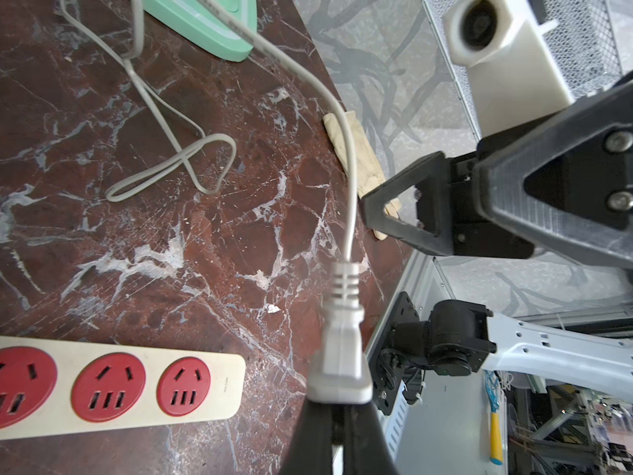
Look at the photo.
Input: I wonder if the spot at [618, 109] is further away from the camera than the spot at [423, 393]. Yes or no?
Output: no
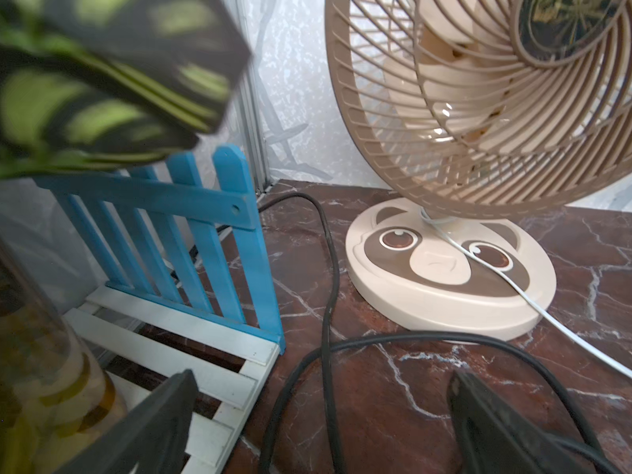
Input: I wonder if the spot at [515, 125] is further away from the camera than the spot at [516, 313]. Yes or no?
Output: no
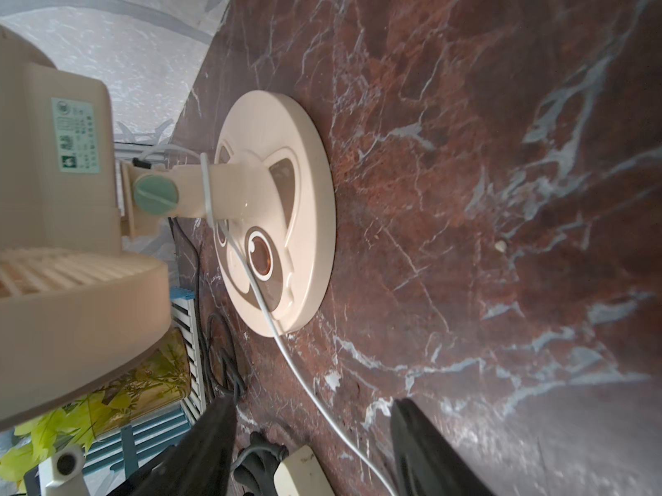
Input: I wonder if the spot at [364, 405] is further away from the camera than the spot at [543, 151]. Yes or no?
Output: yes
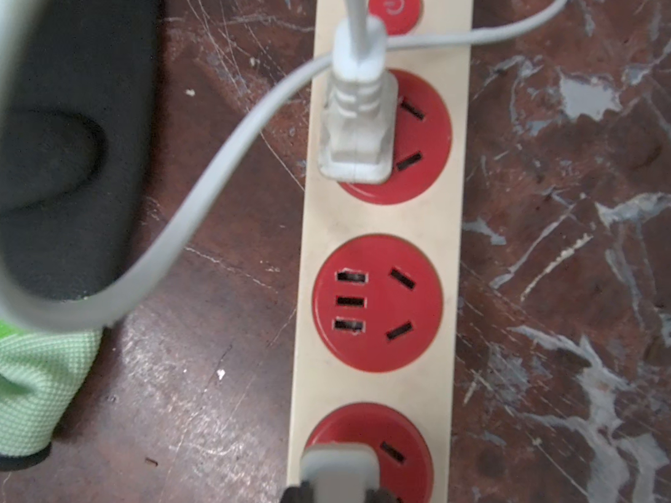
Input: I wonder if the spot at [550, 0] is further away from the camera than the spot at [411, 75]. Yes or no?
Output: yes
